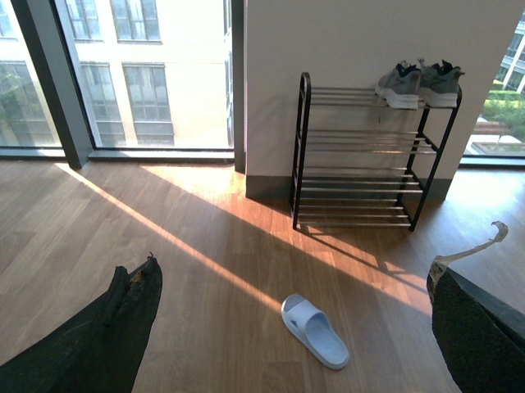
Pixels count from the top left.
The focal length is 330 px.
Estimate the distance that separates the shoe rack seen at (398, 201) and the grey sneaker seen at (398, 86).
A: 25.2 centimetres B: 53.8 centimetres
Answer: B
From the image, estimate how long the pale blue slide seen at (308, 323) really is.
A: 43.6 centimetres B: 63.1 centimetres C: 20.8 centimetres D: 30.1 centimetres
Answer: C
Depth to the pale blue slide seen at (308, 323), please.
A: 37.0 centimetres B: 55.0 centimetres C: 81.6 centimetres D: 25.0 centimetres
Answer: C
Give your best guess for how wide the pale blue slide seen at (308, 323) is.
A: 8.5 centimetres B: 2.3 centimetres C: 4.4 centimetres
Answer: A
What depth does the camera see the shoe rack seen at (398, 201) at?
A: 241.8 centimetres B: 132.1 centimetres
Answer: B
